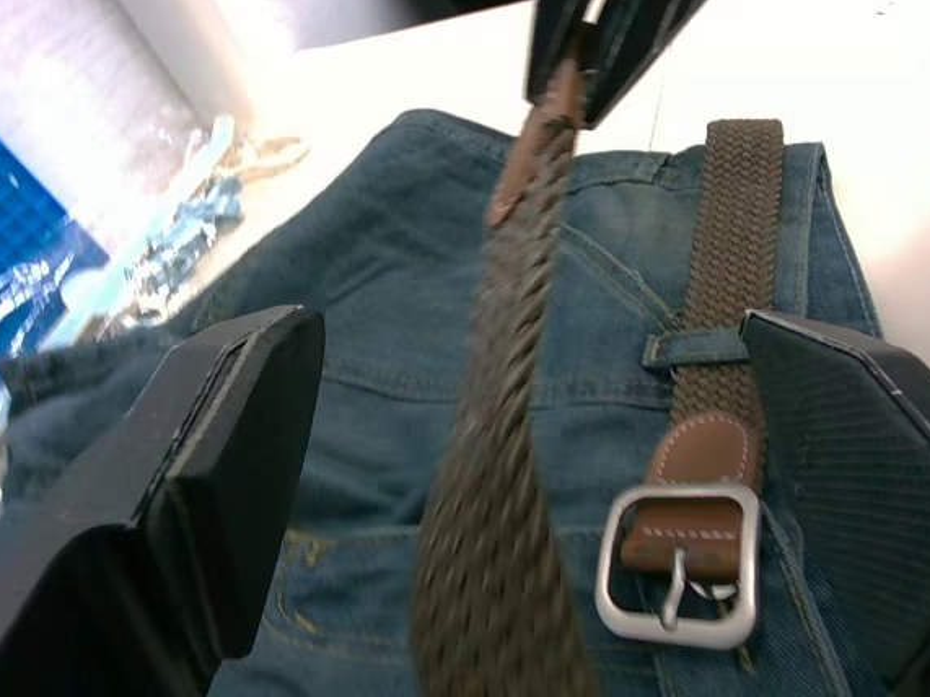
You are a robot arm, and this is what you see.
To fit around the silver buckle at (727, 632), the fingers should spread 4.4 centimetres.
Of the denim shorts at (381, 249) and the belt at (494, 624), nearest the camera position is the belt.
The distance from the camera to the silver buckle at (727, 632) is 15.3 centimetres.
